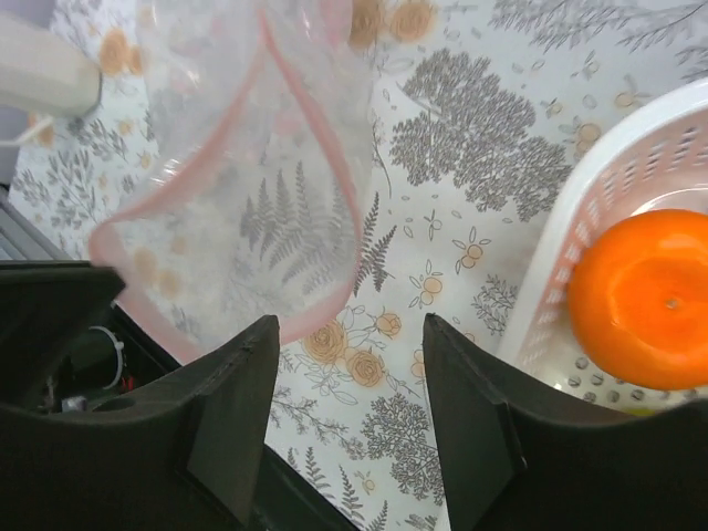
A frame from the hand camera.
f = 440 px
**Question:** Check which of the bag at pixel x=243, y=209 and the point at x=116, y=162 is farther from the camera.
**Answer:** The point at x=116, y=162.

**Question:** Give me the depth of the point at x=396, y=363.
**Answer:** 31.6 centimeters.

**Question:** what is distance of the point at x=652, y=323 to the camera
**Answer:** 19.4 centimeters.

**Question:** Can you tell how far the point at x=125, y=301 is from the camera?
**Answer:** 21.0 centimeters.

